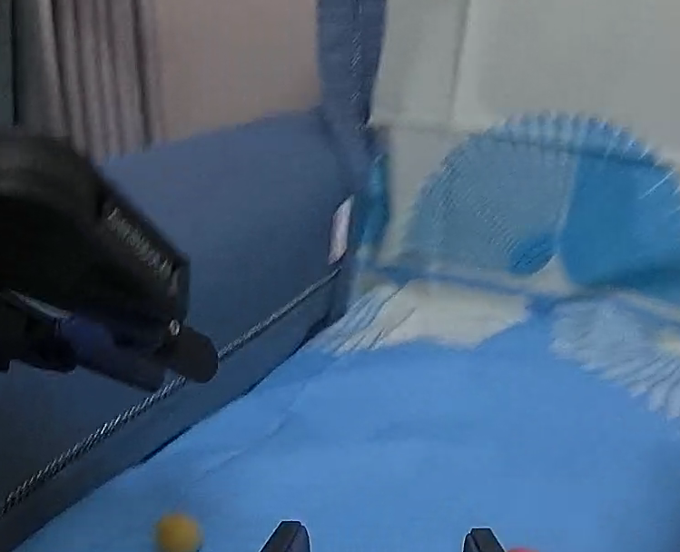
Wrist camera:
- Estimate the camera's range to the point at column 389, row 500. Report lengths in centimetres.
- Approx. 37.9 cm.
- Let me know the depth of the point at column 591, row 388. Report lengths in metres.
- Approx. 0.471 m.
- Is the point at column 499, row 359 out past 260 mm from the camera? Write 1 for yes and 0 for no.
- 1
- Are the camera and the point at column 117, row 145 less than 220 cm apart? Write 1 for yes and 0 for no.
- 1
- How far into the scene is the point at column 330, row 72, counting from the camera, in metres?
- Approx. 0.658 m.
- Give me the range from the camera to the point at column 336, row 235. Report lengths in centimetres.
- Approx. 61.8 cm.
